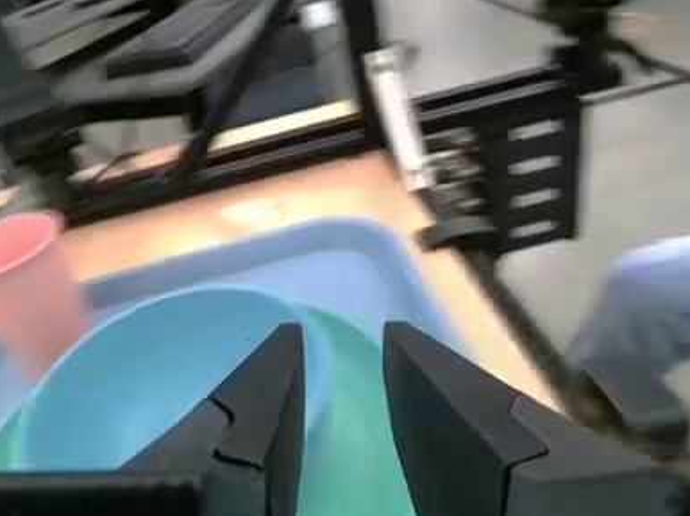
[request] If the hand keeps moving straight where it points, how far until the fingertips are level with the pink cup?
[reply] 260 mm.
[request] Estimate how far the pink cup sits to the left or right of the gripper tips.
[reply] Left: 187 mm.
